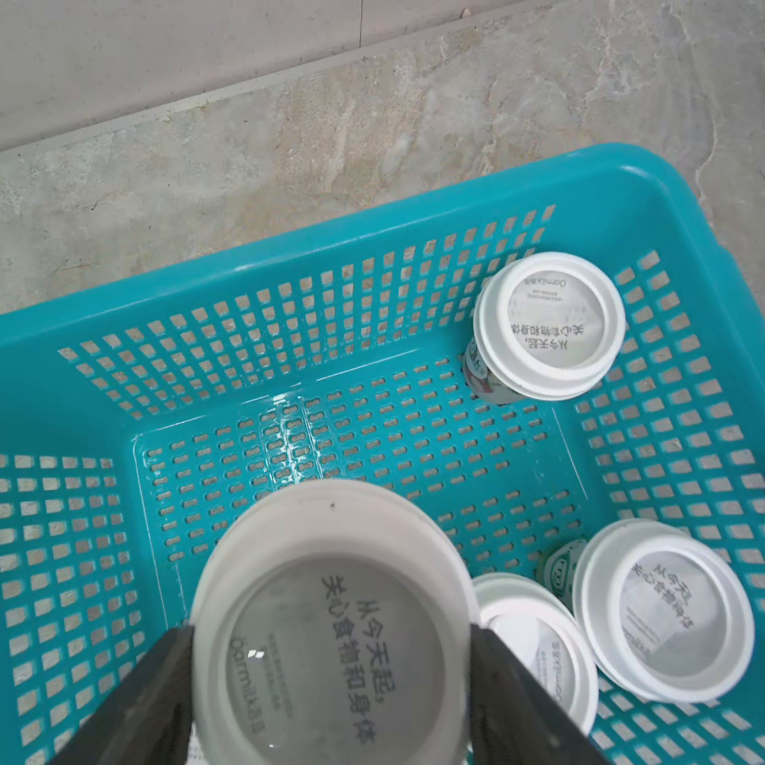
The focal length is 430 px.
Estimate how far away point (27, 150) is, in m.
0.325
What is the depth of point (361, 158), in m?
0.311
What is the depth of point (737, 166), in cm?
30.8
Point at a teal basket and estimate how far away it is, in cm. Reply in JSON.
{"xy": [127, 407], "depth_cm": 25.0}
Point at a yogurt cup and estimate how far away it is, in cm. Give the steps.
Position in the image: (544, 346)
Edge pixels: (474, 331), (624, 321)
Size in pixels = sqrt((624 - 474)^2 + (331 - 321)^2) = 150 px
Physical size ≈ 7.4 cm
Distance = focal length * physical size / size in pixels = 430 * 7.4 / 150 = 21.2 cm
